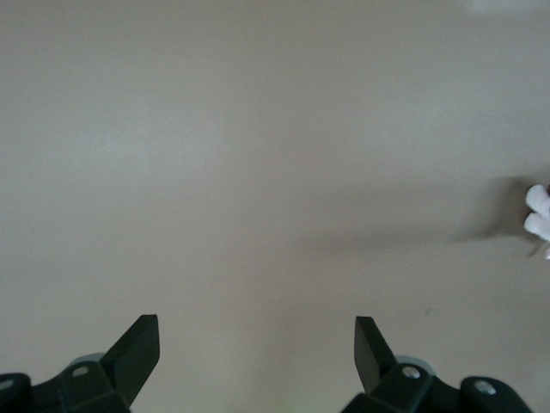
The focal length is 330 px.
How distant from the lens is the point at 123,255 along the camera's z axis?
2.046 ft

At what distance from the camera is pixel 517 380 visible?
2.327 ft

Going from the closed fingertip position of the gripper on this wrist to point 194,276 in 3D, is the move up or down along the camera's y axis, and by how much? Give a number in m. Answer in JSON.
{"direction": "down", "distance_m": 0.065}

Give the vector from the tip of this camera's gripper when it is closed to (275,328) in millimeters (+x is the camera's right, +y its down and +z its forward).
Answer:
(6, 172, 498)

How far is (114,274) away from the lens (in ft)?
2.060

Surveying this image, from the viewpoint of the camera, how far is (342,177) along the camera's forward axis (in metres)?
0.626

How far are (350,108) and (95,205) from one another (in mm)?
498

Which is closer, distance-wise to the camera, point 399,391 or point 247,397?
point 399,391

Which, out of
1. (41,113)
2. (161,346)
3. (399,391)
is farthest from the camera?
(161,346)

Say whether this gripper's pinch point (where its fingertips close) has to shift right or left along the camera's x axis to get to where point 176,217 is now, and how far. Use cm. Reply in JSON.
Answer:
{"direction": "left", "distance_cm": 17.8}

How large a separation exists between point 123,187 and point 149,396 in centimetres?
42.3

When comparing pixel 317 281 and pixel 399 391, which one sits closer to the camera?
pixel 399 391

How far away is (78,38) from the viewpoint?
56.5 centimetres

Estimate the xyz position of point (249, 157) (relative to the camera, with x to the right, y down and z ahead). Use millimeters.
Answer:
(-51, -97, 611)

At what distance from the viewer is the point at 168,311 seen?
0.645 metres

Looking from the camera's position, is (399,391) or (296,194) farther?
(296,194)

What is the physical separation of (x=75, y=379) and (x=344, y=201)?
567 millimetres

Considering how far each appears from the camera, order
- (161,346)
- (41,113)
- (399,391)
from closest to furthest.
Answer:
(399,391) → (41,113) → (161,346)

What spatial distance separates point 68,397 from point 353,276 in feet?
1.979

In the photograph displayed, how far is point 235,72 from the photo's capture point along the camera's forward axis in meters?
0.588

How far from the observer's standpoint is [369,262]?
654 millimetres

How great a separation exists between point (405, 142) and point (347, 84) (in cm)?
15.2

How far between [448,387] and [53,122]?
2.260ft

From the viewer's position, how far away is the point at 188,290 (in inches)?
25.22

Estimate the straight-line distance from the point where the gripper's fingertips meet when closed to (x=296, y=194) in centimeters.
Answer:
47.3

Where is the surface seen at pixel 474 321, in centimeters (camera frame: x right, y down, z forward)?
(40.9, 23.0, 68.5)

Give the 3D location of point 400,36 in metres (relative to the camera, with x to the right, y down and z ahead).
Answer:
(0.222, -0.312, 0.595)
